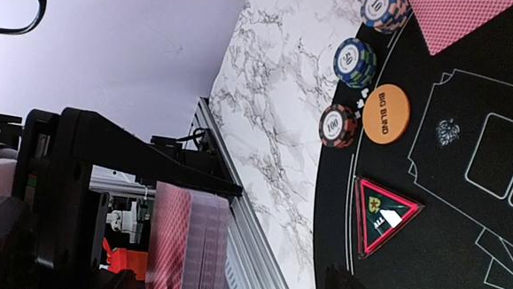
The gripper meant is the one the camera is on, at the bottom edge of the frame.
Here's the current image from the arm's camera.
**Euclidean distance, fingertips → the orange button? Report lengths in inches.**
Approximately 7.6 inches

**Estimate the straight-line distance from the gripper tips to the all-in triangle. Report lengths in inches.**
Approximately 6.5 inches

